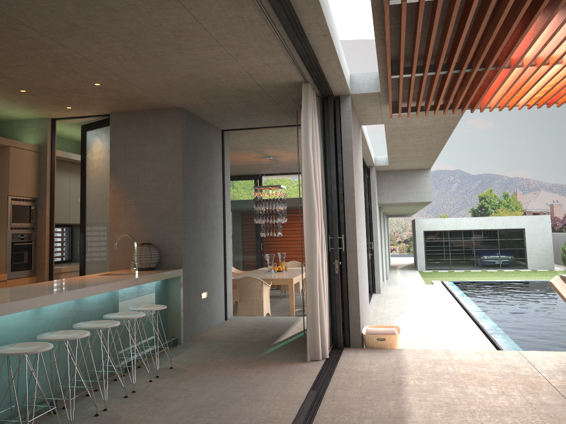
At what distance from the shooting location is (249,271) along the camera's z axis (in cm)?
1327

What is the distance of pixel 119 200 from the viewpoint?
24.1 ft

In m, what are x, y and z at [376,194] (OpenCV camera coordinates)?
(2.43, -0.47, 15.01)

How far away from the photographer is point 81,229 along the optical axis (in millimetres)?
8104

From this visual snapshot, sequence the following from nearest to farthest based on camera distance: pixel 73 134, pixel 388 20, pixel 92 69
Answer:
pixel 388 20, pixel 92 69, pixel 73 134

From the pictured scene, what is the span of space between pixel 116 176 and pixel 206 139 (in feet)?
4.76

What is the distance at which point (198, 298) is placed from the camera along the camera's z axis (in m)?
7.69

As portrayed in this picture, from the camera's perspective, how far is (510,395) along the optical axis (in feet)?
15.6

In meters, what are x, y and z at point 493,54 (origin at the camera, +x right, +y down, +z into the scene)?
(1.80, -1.35, 4.86)

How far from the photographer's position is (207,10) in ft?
13.2

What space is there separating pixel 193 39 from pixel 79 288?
231cm

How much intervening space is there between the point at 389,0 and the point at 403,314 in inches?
334

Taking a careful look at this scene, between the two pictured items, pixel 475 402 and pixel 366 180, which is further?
pixel 366 180

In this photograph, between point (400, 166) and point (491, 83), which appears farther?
point (400, 166)

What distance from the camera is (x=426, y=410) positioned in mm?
4426

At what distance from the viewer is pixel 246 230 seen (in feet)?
53.6

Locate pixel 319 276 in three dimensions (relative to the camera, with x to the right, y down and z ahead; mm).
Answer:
(390, 679, 6170)

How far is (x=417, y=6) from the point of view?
383 centimetres

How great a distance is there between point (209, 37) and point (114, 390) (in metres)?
3.15

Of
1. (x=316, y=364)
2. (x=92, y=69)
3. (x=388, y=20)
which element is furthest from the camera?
(x=316, y=364)

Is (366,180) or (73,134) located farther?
(366,180)

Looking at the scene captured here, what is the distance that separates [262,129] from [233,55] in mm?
3896

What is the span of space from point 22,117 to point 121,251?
7.54ft
